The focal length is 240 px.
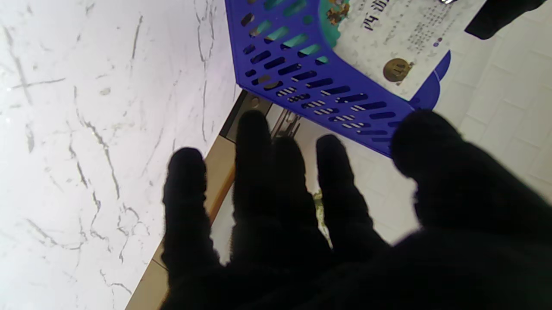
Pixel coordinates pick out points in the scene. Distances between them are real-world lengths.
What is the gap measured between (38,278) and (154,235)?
228 millimetres

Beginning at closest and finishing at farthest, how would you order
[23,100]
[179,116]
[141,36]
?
[23,100] < [141,36] < [179,116]

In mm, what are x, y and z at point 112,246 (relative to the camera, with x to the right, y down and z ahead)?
(-243, 142, 362)

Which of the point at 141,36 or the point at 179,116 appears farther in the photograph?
the point at 179,116

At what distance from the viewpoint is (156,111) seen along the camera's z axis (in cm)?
31.0

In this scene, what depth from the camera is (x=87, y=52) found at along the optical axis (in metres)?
0.193

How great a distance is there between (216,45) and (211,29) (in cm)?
3.2

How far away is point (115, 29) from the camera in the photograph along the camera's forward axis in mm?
205

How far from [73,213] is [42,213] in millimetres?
36

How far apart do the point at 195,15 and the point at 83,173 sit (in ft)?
0.728

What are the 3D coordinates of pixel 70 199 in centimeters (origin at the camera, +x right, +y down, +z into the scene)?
(-21.1, 4.7, 24.6)

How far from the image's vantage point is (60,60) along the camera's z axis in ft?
0.579

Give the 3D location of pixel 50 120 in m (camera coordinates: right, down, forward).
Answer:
(-0.180, -0.029, 0.190)

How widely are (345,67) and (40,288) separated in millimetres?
435

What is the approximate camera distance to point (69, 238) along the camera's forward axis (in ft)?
0.882

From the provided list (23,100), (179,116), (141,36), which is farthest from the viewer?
(179,116)

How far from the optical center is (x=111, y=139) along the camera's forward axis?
0.259m

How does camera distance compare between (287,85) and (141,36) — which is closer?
(141,36)

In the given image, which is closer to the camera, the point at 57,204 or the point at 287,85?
the point at 57,204

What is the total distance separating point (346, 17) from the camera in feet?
0.886

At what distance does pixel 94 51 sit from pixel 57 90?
0.144ft

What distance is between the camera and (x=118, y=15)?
20.2 centimetres

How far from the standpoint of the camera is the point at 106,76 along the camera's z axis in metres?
0.218
